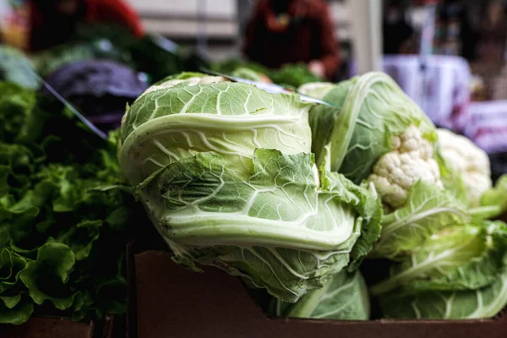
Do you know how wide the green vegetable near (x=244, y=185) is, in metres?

0.175 metres

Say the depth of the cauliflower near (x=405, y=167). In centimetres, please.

72.2 centimetres

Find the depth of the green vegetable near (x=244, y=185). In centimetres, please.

58.5 centimetres

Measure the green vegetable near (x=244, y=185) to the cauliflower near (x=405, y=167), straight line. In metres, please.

0.219 metres

